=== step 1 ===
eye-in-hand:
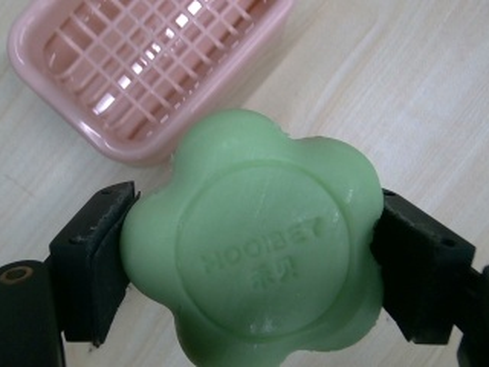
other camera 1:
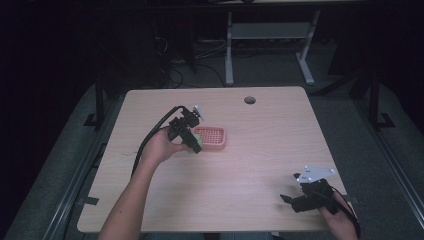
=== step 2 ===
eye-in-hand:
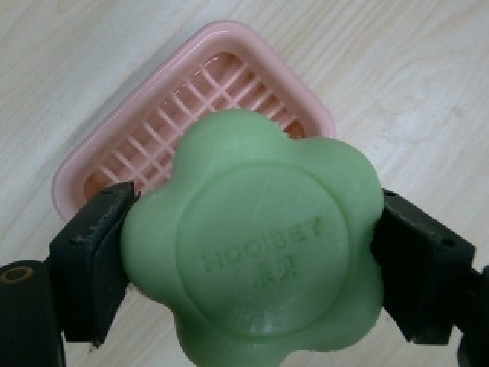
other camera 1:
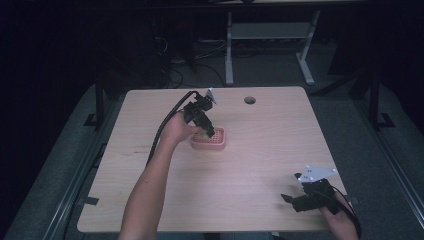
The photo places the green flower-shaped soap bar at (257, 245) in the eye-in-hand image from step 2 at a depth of 75 mm.
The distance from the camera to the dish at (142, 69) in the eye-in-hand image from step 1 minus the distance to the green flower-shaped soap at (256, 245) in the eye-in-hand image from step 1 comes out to 90 mm.
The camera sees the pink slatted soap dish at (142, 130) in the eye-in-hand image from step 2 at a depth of 159 mm.
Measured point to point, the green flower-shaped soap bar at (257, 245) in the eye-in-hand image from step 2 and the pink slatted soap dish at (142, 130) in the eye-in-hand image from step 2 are 107 mm apart.
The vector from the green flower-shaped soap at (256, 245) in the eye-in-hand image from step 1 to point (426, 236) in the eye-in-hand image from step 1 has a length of 36 mm.
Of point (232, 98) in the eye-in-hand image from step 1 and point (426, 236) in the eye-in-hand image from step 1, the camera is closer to point (426, 236) in the eye-in-hand image from step 1.
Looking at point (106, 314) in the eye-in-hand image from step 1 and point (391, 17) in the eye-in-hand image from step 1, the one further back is point (391, 17) in the eye-in-hand image from step 1.
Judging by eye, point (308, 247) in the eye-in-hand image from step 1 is 76 mm from the camera.
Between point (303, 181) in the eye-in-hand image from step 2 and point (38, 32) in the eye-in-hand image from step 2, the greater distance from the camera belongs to point (38, 32) in the eye-in-hand image from step 2.
